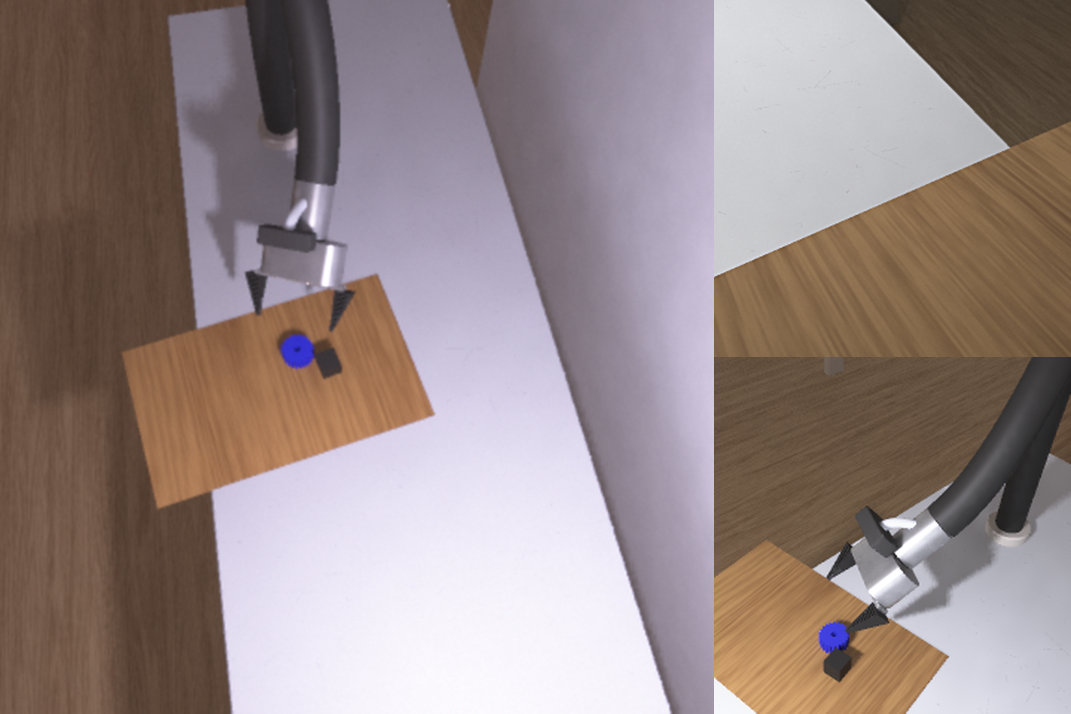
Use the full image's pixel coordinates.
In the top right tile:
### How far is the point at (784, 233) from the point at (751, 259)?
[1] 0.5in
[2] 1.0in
2

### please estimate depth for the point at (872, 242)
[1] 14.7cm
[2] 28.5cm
2

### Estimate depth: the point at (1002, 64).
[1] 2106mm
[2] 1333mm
1

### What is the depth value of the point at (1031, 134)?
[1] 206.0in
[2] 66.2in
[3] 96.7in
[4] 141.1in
2

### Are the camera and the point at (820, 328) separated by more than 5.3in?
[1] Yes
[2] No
1

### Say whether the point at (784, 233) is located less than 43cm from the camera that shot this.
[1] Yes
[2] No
1

